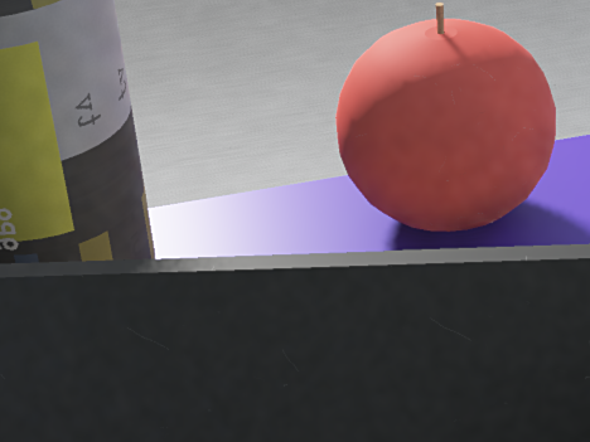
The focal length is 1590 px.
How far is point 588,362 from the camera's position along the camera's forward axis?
399 mm

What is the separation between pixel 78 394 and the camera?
41.8 cm

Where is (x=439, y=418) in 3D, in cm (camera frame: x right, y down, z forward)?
(3.7, 5.1, 41.2)

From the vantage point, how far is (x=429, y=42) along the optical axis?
1.694ft

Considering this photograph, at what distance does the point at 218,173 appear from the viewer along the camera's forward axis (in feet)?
6.424

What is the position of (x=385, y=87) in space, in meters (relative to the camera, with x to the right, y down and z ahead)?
(0.029, -0.043, 0.511)

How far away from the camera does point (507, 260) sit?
1.264ft

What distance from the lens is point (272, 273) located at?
1.289ft

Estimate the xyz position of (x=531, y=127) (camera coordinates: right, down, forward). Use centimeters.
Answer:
(7.6, -3.0, 51.2)

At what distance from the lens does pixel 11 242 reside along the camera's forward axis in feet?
1.598

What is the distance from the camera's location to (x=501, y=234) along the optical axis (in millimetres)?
540

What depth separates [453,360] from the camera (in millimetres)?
402
